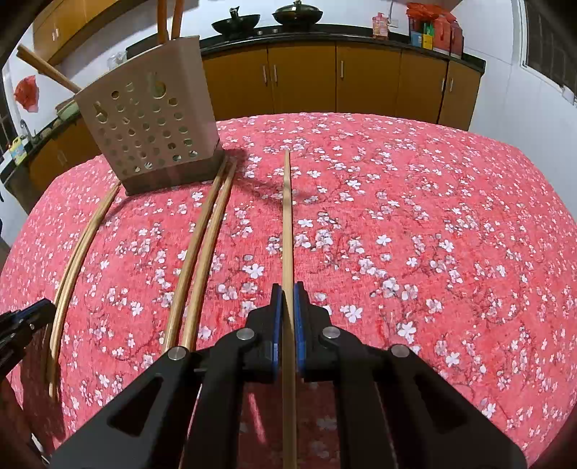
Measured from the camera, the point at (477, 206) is 16.8 cm away.
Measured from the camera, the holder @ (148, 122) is 15.5 cm away.
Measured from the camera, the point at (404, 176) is 19.9 cm away.
